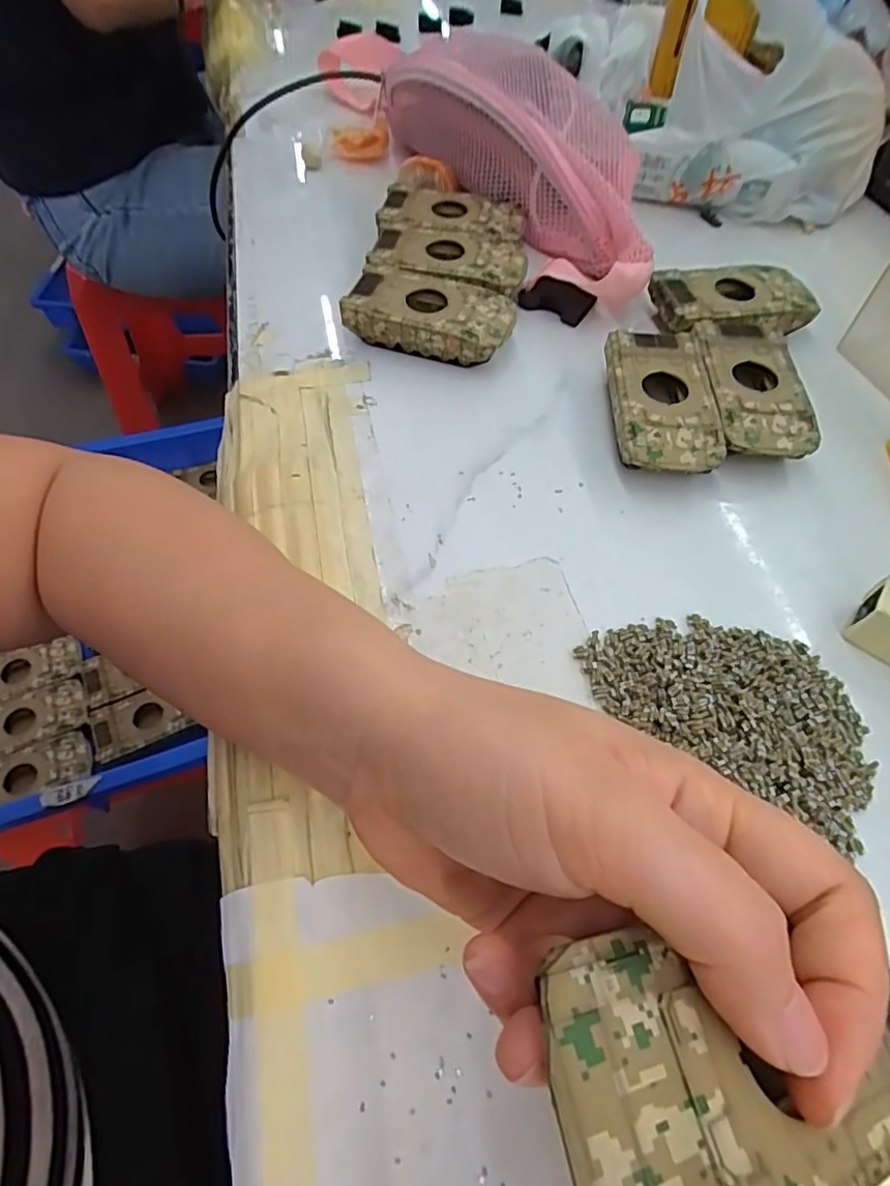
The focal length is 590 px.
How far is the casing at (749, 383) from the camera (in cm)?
32.3
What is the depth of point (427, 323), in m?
0.338
